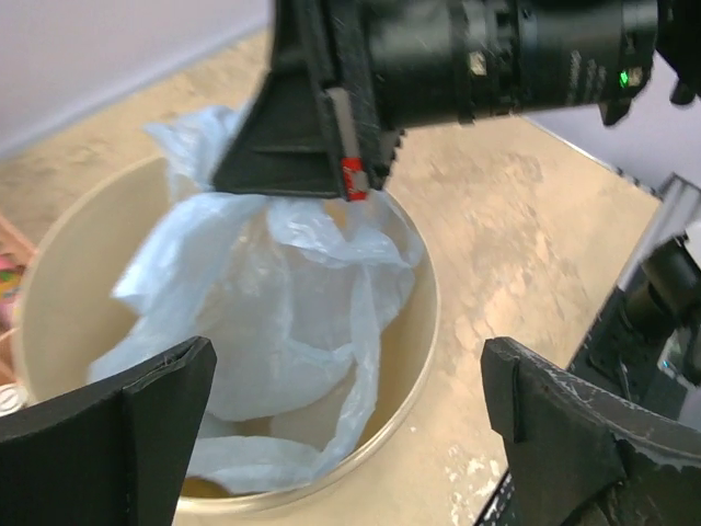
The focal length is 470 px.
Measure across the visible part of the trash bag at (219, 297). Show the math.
Real size ~ 13.1 cm
Edge pixels: (127, 268), (379, 348)
Size in pixels = sqrt((379 - 127)**2 + (348 - 268)**2) = 264 px
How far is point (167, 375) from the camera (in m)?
0.112
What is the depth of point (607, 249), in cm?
64.7
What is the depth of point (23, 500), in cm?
6.7
